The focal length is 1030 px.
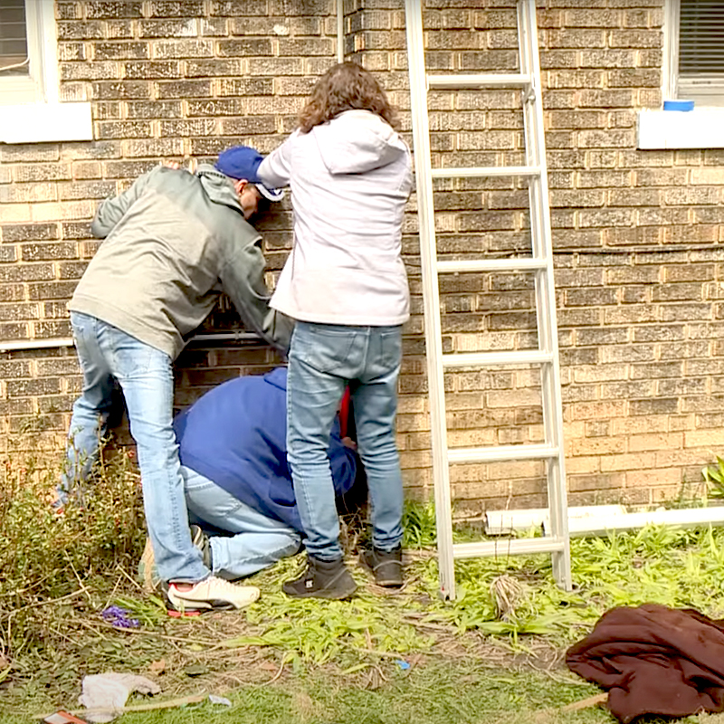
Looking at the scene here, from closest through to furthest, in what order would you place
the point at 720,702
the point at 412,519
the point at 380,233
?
the point at 720,702 → the point at 380,233 → the point at 412,519

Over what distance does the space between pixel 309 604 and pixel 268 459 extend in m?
0.64

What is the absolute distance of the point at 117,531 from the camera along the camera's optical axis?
432cm

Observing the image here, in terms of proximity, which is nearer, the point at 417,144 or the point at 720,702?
the point at 720,702

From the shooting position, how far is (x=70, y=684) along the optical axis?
351cm

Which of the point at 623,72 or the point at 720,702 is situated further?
the point at 623,72

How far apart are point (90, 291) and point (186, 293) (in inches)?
15.3

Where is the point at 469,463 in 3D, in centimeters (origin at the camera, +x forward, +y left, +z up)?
(475, -50, -47)

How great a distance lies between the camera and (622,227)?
484 cm

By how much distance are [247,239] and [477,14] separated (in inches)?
56.8

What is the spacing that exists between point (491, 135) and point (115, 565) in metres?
2.50

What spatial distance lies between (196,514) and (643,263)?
7.83 feet

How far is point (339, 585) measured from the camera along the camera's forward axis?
13.5ft

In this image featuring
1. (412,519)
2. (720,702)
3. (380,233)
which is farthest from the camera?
(412,519)

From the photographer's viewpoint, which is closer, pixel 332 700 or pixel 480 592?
pixel 332 700

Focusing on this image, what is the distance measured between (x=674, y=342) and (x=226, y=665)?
105 inches

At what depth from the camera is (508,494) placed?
4922 mm

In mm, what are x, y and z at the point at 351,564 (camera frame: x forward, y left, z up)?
(4508, 46, -887)

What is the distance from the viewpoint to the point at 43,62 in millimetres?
4555

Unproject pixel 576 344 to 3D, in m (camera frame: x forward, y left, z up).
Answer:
(4.89, -1.02, 0.08)

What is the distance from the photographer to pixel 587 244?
190 inches

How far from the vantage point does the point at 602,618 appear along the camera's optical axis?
3742 millimetres

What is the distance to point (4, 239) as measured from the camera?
15.1ft
